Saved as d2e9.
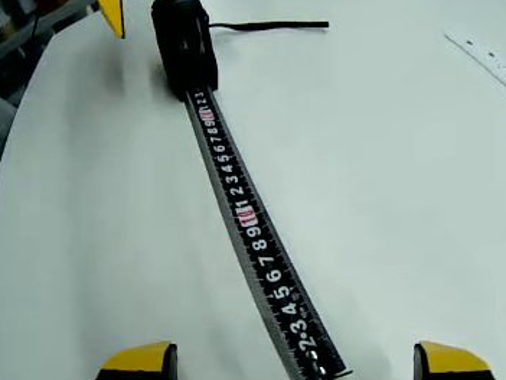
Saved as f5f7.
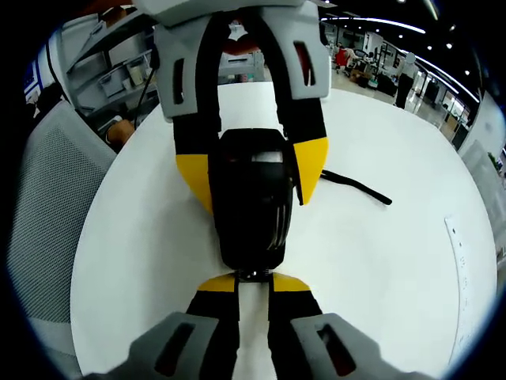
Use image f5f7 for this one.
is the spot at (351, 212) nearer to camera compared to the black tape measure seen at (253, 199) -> no
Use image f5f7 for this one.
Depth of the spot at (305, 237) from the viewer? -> ~0.139 meters
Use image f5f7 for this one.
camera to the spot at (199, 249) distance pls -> ~0.135 meters
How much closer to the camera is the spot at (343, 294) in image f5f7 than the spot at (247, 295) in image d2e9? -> 0.057 meters
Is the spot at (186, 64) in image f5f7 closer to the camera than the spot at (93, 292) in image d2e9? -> yes
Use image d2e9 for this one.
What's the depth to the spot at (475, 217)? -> ~0.166 meters
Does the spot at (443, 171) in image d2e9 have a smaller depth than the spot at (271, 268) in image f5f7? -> no
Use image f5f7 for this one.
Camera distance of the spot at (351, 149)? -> ~0.208 meters
